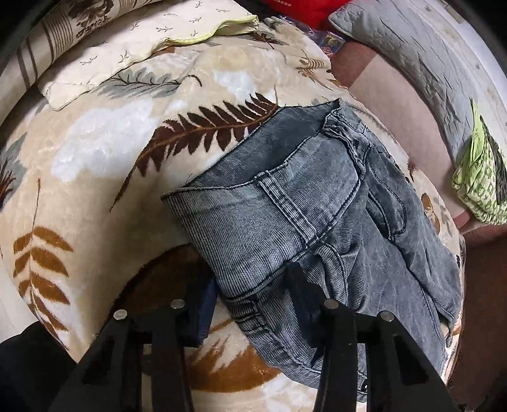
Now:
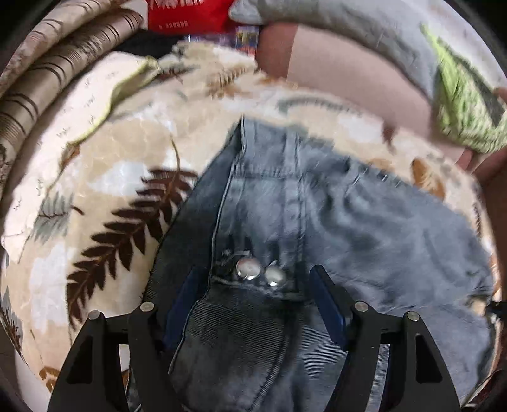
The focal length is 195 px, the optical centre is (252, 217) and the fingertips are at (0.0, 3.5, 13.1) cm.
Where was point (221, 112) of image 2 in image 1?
[306, 86]
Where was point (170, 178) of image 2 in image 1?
[271, 107]
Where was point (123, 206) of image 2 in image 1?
[233, 104]
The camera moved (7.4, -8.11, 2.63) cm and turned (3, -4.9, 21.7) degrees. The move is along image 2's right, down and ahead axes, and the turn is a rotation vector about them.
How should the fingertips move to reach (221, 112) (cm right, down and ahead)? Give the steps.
Same point in image 1: (306, 86)
Lens distortion: too large to triangulate
Depth by eye ≈ 25.5 cm
Right of the camera ≈ -4.6 cm
Down from the camera ≈ -15.4 cm
From the fingertips = (right, down, depth) - fingertips = (-4.6, -15.4, 25.5) - (0.0, 3.5, 13.1) = (-4.6, -18.9, 12.4) cm
Would the fingertips close on that exact spot? no
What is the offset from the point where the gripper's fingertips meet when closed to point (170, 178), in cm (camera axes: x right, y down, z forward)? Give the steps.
Same point in image 1: (271, 107)
Lens distortion: large, but it has little effect on this depth
Corrected for the turn = (271, 107) rotated by (-3, 4.9, -21.7) degrees = (248, 117)
Disparity in x = 248 - 170 = 78 px
Pixels from centre = 248 - 252 = -4 px
Depth = (focal length * move right - pixels from centre * move ahead) / disparity = (195 * 7.4 - (-4) * 2.63) / 78 = (1443 - (-10.52)) / 78 = 1453.52 / 78 = 18.6 cm
Right of the camera ≈ -8.5 cm
Down from the camera ≈ -4.0 cm
From the fingertips = (right, down, depth) - fingertips = (-8.5, -4.0, 18.6) - (0.0, 3.5, 13.1) = (-8.5, -7.5, 5.5) cm
Would the fingertips close on that exact spot? no
